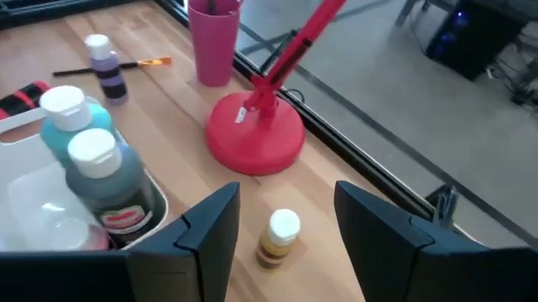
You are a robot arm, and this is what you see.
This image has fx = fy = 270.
Prompt: Along the line the hand is pointing, how far ahead of the fingertips does the small purple bottle at pixel (106, 69) lie? Answer in mm. Format: JSON
Response: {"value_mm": 285}

Prompt: left/right distance from the fingertips to the small purple bottle at pixel (106, 69)
Answer in mm. Format: JSON Positive means right.
Response: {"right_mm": -229}

Prompt: Tool frame: the small purple bottle at pixel (106, 69)'s up/down offset from the tool axis? Answer in mm. Format: JSON Count down as positive.
Response: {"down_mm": -27}

